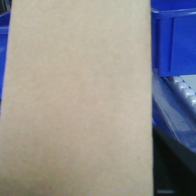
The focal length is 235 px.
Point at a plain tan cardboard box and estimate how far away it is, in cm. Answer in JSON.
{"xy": [77, 77], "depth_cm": 7.9}
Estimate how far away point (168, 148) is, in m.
0.087
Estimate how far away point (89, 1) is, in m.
0.084
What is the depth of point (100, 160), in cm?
7.8
